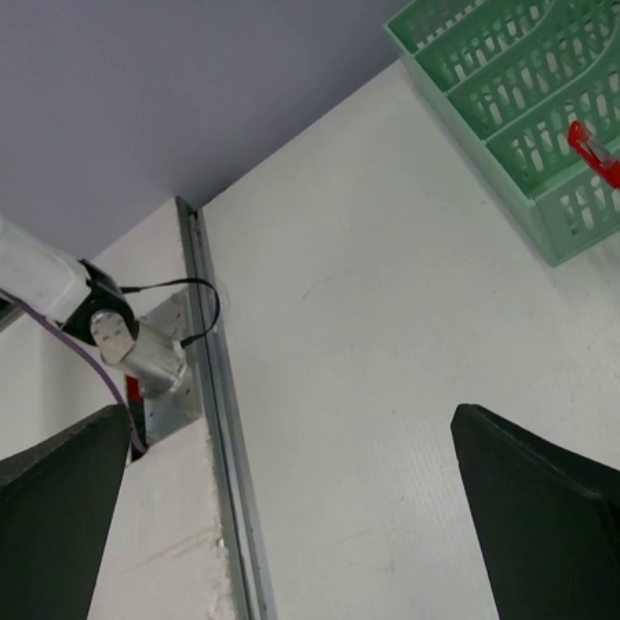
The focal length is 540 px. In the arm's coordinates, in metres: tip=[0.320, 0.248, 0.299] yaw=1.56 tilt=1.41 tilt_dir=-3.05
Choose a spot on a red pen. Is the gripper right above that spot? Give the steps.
Red pen: pixel (600, 159)
Where the gripper would land: (535, 561)
Offset right in the picture ≈ 0.114 m
Offset up in the picture ≈ 0.198 m
Picture right, in the arm's axes = (cos(yaw), sin(yaw)) = (cos(1.56), sin(1.56)) = (0.011, 1.000)
Picture up, in the arm's axes = (-sin(yaw), cos(yaw)) = (-1.000, 0.011)
Move = offset right × picture right + offset up × picture up = 0.114 × (0.011, 1.000) + 0.198 × (-1.000, 0.011) = (-0.197, 0.116) m
New position = tip + move = (0.320, 0.248) + (-0.197, 0.116) = (0.123, 0.364) m
Distance to move = √((-0.197)² + 0.116²) = 0.229 m
Lined up (within 0.02 m)? 0.229 ≥ 0.02, so no
